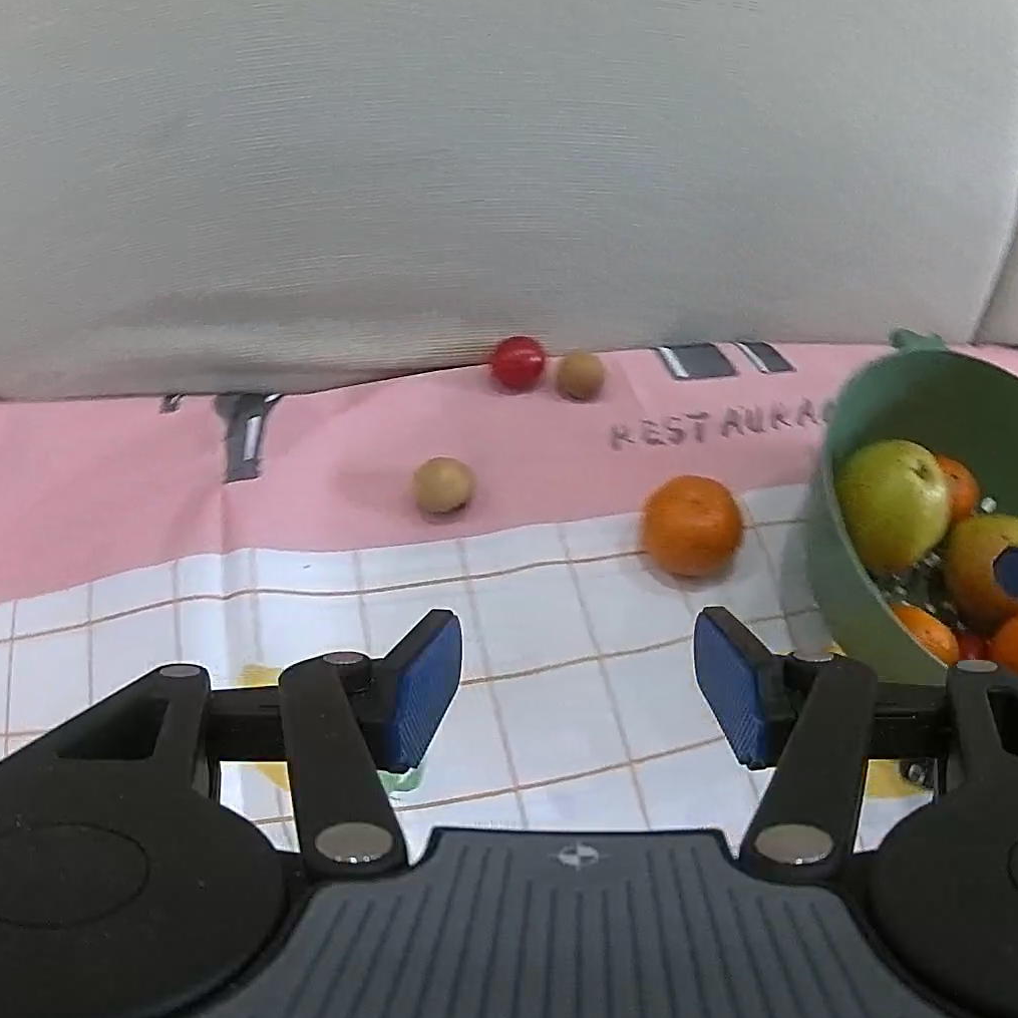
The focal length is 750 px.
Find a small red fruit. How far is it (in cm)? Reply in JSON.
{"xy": [520, 359], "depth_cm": 41.0}
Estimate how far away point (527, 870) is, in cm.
5.8
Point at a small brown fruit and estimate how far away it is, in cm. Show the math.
Location: (441, 485)
Endpoints: (413, 486), (474, 486)
Size in pixels = 474 - 413 = 61 px
Actual size ≈ 2.9 cm
Distance from the camera = focal length * actual size / size in pixels = 750 * 2.9 / 61 = 35.7 cm
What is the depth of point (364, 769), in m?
0.074
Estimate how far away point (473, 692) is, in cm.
30.4
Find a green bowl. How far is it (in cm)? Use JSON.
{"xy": [954, 404], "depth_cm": 37.5}
